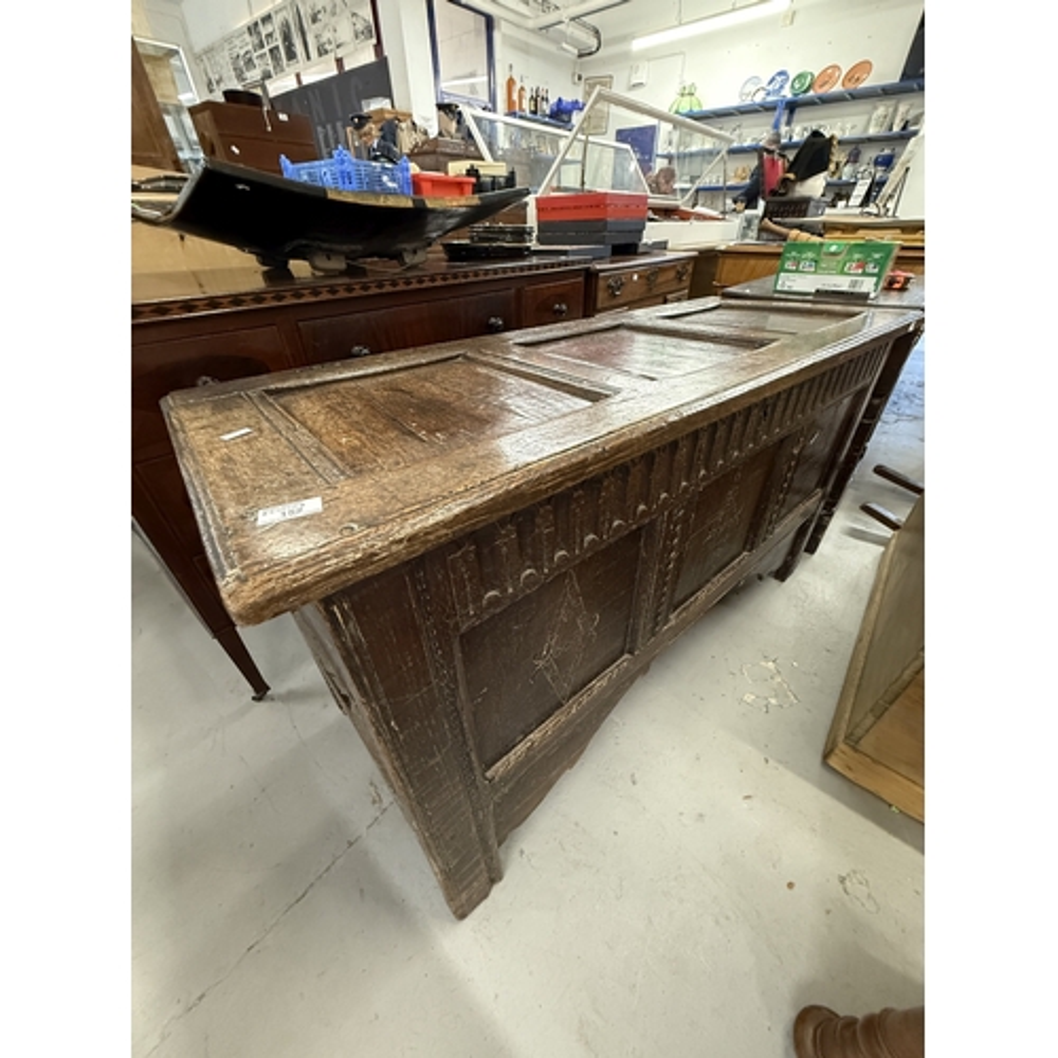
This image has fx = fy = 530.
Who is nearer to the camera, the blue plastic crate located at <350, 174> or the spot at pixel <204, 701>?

the blue plastic crate located at <350, 174>

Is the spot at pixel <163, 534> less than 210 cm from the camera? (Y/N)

Y

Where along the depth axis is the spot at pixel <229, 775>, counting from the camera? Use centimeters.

115 cm

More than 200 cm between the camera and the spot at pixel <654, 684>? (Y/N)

N

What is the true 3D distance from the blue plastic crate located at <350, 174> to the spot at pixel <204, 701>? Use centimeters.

125 cm

